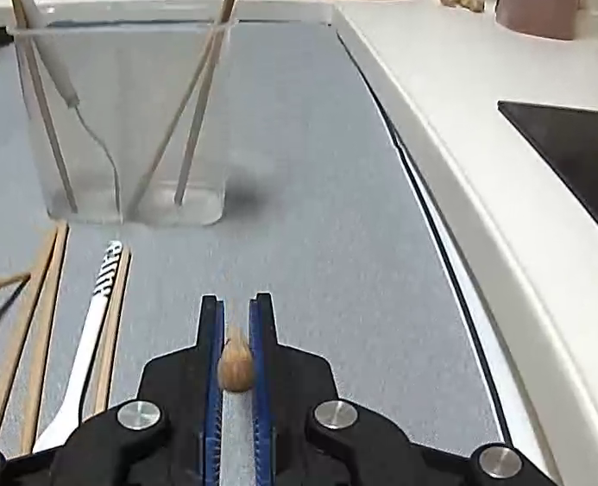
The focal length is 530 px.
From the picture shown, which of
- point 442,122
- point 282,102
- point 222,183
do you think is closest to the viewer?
point 222,183

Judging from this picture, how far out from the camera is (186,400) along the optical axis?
0.082 meters

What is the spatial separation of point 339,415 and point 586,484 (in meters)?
0.207

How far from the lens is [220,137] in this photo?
0.368 metres

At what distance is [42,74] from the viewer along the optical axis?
1.039ft

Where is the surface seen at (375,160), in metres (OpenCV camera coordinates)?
(0.073, -0.076, 0.489)

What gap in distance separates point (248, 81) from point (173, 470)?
1.934 ft

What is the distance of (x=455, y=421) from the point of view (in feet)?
0.913

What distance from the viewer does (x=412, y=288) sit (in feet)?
1.183

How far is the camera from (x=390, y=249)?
0.392m

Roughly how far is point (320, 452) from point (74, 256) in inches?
12.69

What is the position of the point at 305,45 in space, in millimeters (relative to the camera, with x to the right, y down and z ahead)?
(14, -281, 722)

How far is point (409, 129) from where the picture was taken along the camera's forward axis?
1.573 ft

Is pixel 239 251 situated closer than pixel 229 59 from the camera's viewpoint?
No

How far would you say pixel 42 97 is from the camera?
12.97 inches

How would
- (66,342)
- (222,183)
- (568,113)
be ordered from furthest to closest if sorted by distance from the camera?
(568,113) > (222,183) > (66,342)

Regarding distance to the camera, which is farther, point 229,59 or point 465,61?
point 465,61

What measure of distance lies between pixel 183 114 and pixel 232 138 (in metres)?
0.152

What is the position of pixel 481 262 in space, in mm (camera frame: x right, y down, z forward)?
(122, 15, 340)

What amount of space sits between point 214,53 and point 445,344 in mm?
237

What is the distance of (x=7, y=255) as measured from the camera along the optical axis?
344 millimetres

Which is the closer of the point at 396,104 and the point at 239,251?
the point at 239,251

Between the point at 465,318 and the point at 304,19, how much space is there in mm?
617
